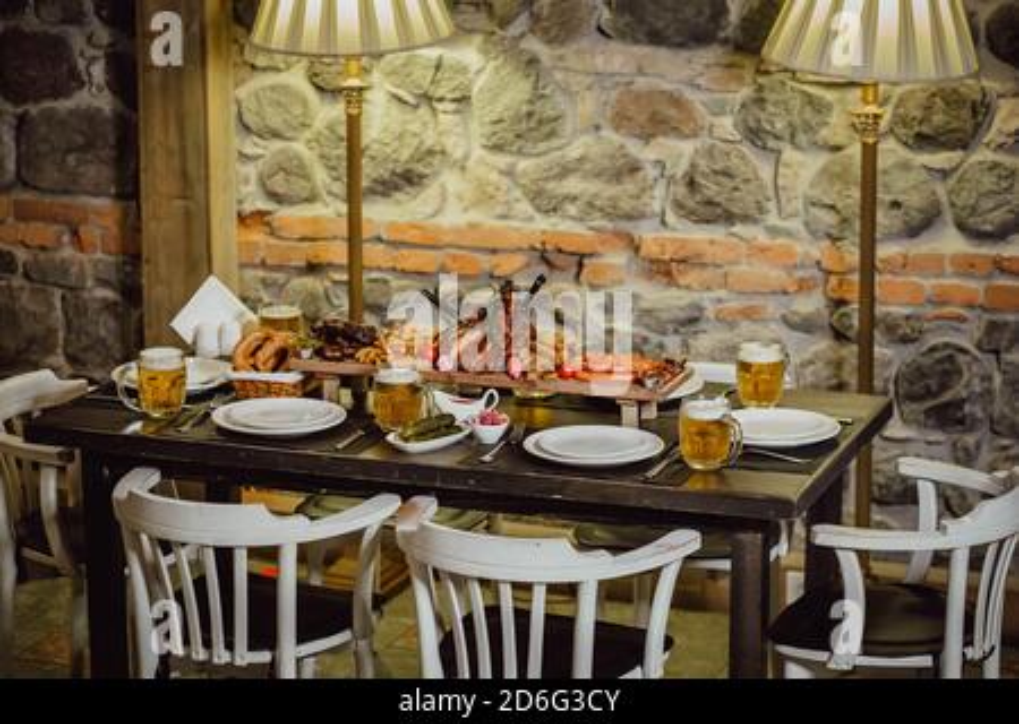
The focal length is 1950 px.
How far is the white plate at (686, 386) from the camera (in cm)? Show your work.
Endpoints: (694, 369), (666, 401)
True span ≈ 8.6 cm
Span in the image = sqrt((694 - 666)^2 + (401 - 369)^2) = 43 px
Depth = focal length * true span / span in the image = 1950 * 8.6 / 43 = 390.0 cm
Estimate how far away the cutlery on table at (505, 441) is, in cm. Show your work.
Endpoints: (483, 463), (524, 425)
True span ≈ 10.5 cm
Span in the image = sqrt((524 - 483)^2 + (463 - 425)^2) = 56 px
Depth = focal length * true span / span in the image = 1950 * 10.5 / 56 = 365.6 cm
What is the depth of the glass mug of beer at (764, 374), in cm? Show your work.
Endpoints: (761, 341), (761, 407)
True span ≈ 12.9 cm
Span in the image = 407 - 341 = 66 px
Depth = focal length * true span / span in the image = 1950 * 12.9 / 66 = 381.1 cm
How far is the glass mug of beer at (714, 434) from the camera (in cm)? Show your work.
Endpoints: (710, 398), (710, 471)
True span ≈ 12.8 cm
Span in the image = 471 - 398 = 73 px
Depth = focal length * true span / span in the image = 1950 * 12.8 / 73 = 341.9 cm
